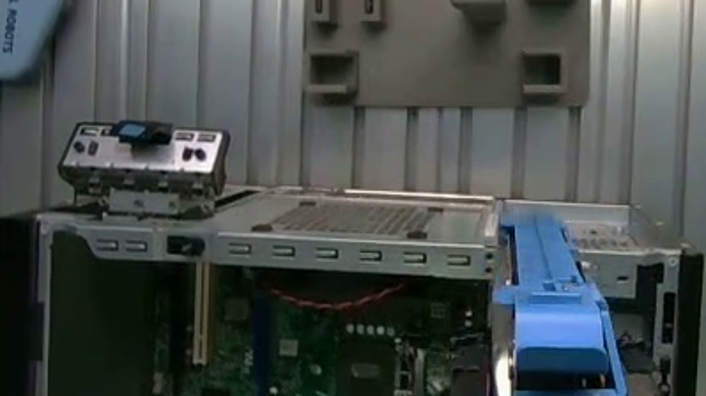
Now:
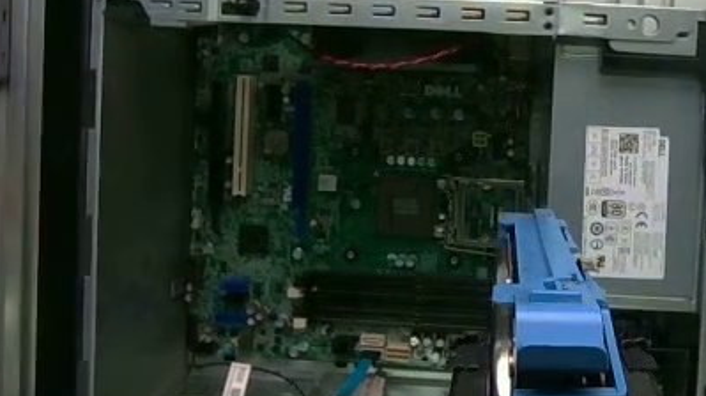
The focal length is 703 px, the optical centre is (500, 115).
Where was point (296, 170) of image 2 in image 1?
[257, 339]
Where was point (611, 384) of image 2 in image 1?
on the gripper
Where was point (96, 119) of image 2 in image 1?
[44, 348]
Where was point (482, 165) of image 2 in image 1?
[440, 332]
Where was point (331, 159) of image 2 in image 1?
[292, 325]
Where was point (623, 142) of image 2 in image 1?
hidden
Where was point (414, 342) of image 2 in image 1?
out of view
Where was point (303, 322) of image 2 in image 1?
out of view
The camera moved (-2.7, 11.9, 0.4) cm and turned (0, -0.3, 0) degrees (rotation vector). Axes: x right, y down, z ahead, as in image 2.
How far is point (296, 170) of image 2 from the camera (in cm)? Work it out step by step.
Match in image 1: (257, 339)
Lens distortion: small
With the camera's turn undone = (257, 339) rotated by (0, 0.3, 0) degrees = (261, 339)
Disparity in y = 339 - 170 = 169 px
Pixels from centre = 339 - 115 = 224 px
Depth = (focal length * move down - pixels from centre * move ahead) / disparity = (703 * 11.9 - 224 * 0.4) / 169 = (8365.7 - 89.6) / 169 = 8276.1 / 169 = 49.0 cm
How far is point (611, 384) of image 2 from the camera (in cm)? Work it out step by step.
Match in image 1: it moves with the camera, so can't triangulate
Estimated depth: about 13.3 cm
